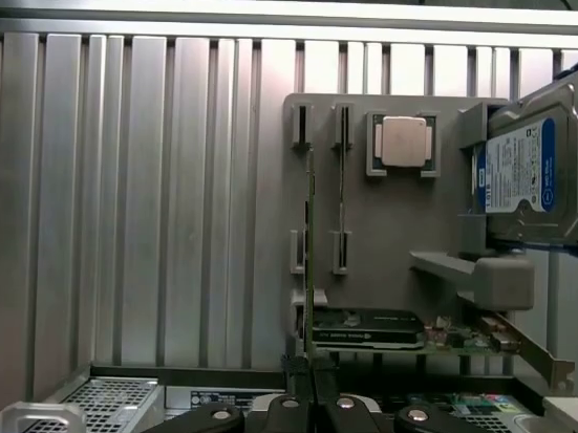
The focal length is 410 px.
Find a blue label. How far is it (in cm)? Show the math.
Location: (549, 125)
Endpoints: (548, 118), (548, 211)
Span in pixels = 211 - 118 = 93 px
Physical span ≈ 5.9 cm
Distance = focal length * physical span / span in pixels = 410 * 5.9 / 93 = 26.0 cm
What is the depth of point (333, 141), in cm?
37.1
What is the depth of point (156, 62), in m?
0.379
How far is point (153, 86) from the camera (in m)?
0.379
